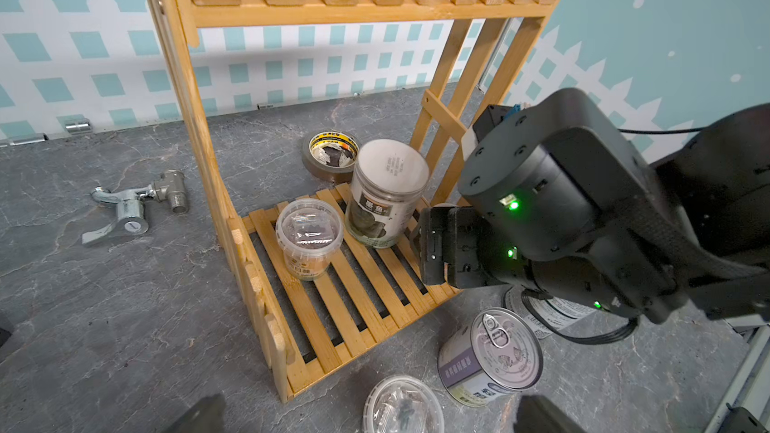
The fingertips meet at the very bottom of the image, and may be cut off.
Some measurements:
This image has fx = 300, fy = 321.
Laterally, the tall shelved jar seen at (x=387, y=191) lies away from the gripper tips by 0.021 m to the right.
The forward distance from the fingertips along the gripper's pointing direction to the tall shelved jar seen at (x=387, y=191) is 0.242 m.
